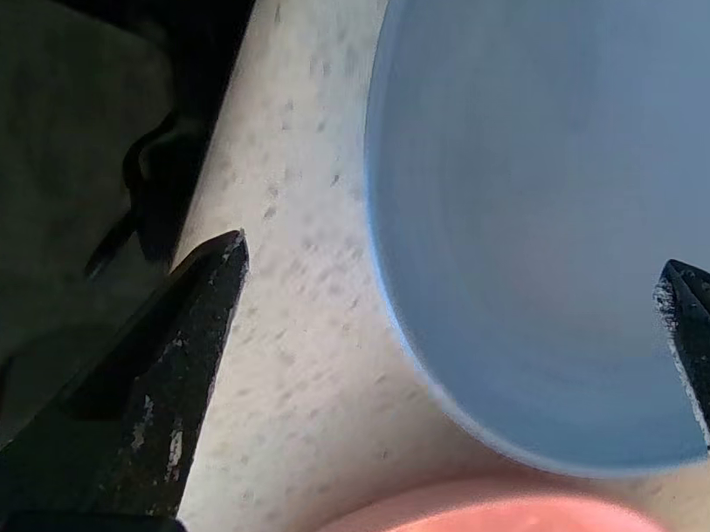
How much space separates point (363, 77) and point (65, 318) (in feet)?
0.313

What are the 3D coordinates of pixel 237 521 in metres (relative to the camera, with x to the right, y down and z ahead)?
(-0.037, 0.081, 0.179)

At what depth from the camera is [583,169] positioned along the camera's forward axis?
15.7 centimetres

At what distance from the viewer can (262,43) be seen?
134 millimetres

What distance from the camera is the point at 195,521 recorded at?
17.7 cm

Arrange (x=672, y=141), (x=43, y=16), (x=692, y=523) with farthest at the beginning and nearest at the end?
(x=692, y=523) → (x=672, y=141) → (x=43, y=16)

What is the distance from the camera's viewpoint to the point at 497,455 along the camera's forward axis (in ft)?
0.631

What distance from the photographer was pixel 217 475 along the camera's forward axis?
0.172 m

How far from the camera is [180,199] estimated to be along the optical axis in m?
0.141

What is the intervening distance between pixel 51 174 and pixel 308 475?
11.1cm

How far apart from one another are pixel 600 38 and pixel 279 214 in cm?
9.5

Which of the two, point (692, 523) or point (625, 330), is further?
point (692, 523)

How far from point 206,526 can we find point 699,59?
201 millimetres

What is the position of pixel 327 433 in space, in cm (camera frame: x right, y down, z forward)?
(-0.8, 5.2, 17.5)

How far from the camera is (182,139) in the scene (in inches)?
5.33

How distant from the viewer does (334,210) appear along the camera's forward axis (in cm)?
15.1

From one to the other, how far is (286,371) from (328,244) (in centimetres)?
4.0

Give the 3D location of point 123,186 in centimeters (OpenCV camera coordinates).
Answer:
(-5.3, -1.8, 13.7)

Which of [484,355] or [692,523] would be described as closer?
[484,355]

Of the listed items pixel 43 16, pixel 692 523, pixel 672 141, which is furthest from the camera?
pixel 692 523

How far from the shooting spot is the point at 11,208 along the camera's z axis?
13.4cm

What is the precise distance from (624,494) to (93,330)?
8.25 inches

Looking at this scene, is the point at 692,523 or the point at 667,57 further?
the point at 692,523
